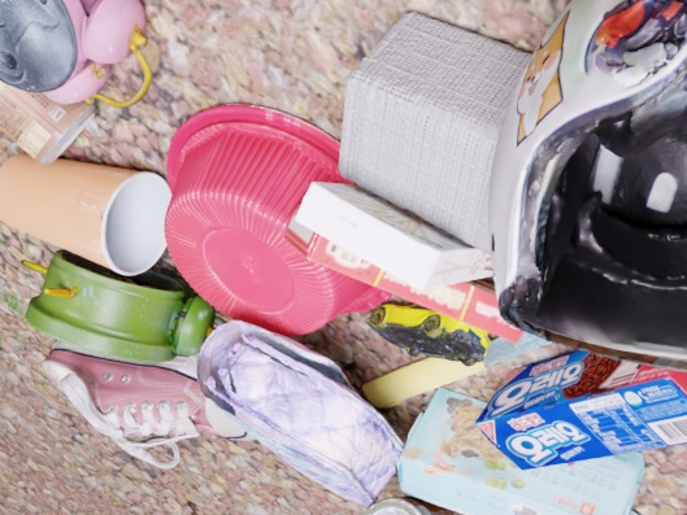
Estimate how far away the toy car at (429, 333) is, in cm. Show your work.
Edge pixels: (369, 313), (484, 357)
True size parallel to the image plane: about 8.8 cm
Size in pixels = sqrt((484 - 369)^2 + (357 - 313)^2) = 123 px
Focal length: about 1190 px
Depth = focal length * true size / size in pixels = 1190 * 8.8 / 123 = 85.1 cm
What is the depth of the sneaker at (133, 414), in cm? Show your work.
Edge pixels: (45, 357), (247, 435)
True size parallel to the image plane: about 19.1 cm
Size in pixels = sqrt((247 - 45)^2 + (435 - 357)^2) = 217 px
Depth = focal length * true size / size in pixels = 1190 * 19.1 / 217 = 104.7 cm
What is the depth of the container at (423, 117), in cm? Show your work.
Edge pixels: (452, 23), (412, 214)
True size parallel to the image plane: about 11.1 cm
Size in pixels = sqrt((452 - 412)^2 + (214 - 23)^2) = 195 px
Depth = focal length * true size / size in pixels = 1190 * 11.1 / 195 = 67.7 cm
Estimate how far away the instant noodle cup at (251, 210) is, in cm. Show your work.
Edge pixels: (276, 110), (276, 332)
True size parallel to the image plane: about 15.6 cm
Size in pixels = 332 - 110 = 222 px
Depth = focal length * true size / size in pixels = 1190 * 15.6 / 222 = 83.6 cm
